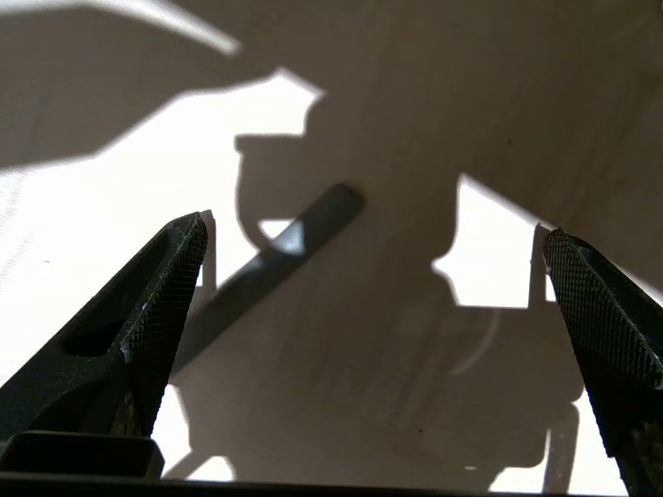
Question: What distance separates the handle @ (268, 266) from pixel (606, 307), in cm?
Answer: approx. 8.5 cm

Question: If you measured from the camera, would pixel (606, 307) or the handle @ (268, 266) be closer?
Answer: pixel (606, 307)

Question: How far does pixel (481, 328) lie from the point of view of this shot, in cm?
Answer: approx. 12.9 cm

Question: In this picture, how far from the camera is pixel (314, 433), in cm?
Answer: approx. 13.4 cm

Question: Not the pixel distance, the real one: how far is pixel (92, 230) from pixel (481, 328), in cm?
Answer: approx. 11.7 cm

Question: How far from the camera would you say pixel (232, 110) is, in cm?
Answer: approx. 12.5 cm

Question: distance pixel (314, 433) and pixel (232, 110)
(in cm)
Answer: approx. 9.8 cm

